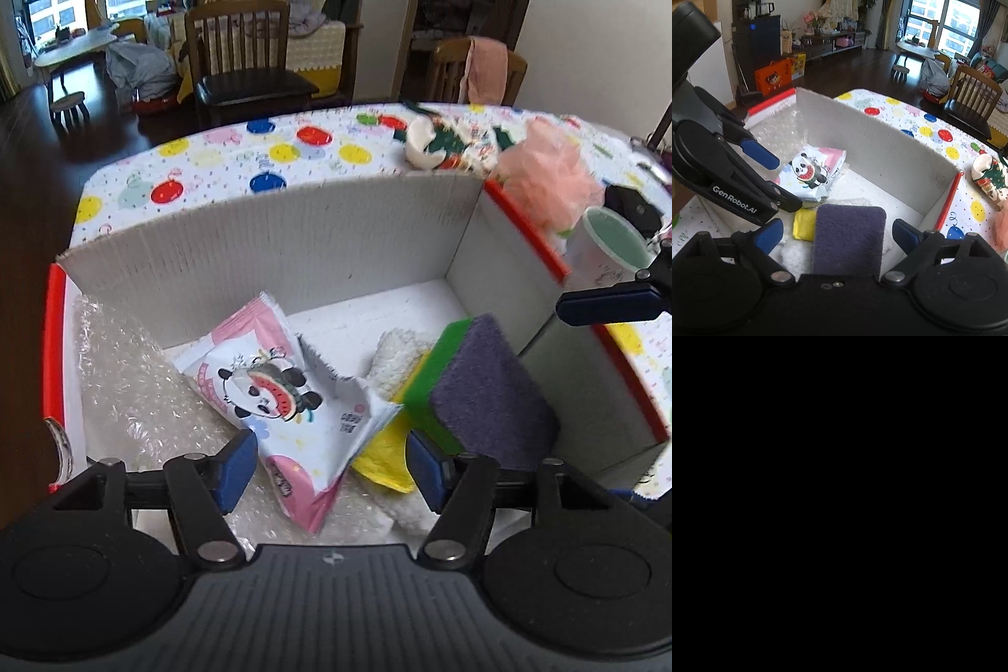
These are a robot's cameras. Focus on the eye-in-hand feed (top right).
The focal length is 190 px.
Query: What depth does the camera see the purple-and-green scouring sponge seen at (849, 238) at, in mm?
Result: 176 mm
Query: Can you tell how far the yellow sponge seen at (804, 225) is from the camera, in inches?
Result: 8.4 in
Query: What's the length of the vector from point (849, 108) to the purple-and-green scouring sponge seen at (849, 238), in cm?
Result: 16.9 cm
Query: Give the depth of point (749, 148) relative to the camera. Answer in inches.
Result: 7.3 in
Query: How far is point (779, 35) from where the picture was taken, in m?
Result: 1.700 m
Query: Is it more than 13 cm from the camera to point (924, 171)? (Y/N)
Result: Y
